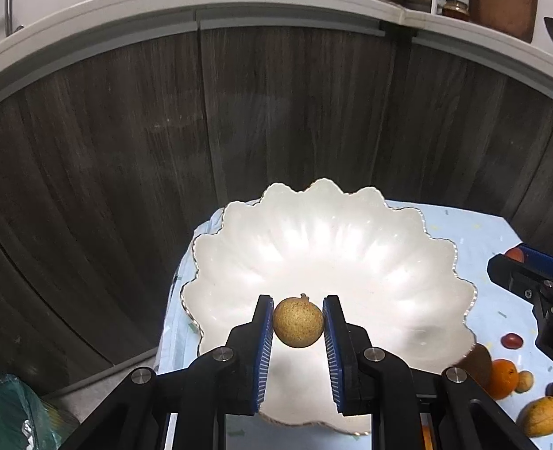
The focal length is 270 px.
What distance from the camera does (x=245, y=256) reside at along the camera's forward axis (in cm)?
30.6

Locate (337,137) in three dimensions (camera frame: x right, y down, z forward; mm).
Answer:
(132, -193, 567)

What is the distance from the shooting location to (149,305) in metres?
0.53

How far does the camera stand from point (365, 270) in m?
0.32

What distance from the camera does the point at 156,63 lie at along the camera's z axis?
0.29 meters

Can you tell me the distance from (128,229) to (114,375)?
0.49 m

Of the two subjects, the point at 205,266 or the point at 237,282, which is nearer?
the point at 205,266

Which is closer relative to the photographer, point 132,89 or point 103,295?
point 132,89

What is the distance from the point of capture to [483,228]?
0.38 m

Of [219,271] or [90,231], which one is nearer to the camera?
[219,271]

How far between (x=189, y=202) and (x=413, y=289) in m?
0.37

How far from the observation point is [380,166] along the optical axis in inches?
26.97

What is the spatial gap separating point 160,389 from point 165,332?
0.21 m

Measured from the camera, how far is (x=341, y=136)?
0.57m

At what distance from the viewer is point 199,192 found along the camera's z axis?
45.7 centimetres

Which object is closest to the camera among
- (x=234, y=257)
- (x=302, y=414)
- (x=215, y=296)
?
(x=302, y=414)

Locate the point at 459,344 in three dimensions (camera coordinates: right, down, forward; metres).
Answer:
(0.163, 0.107, 0.186)

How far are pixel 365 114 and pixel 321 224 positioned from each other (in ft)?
1.22

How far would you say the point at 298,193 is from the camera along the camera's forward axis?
34.0 cm

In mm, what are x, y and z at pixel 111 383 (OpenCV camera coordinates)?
(-470, 430, 561)

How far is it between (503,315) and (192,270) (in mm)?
414

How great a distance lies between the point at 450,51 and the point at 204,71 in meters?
0.47

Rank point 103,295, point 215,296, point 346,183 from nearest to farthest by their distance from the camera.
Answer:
point 215,296 < point 103,295 < point 346,183
